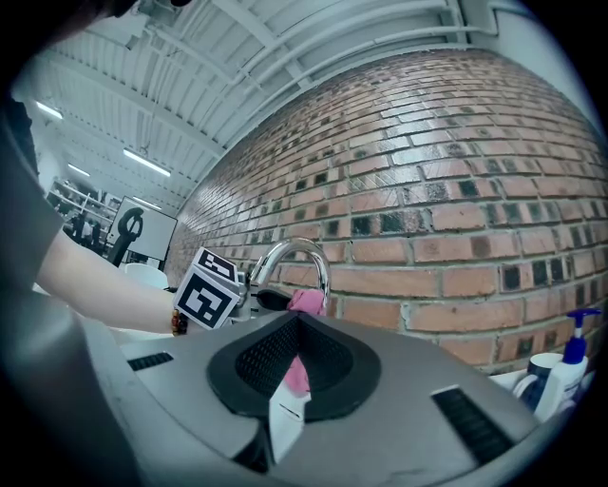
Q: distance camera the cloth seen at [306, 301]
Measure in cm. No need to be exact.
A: 21
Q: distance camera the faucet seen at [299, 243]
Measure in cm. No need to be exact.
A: 20
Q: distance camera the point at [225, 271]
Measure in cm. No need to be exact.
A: 17
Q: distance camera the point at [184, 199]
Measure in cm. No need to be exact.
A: 369
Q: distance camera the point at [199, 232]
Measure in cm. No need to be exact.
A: 110
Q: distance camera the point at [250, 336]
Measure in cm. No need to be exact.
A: 7
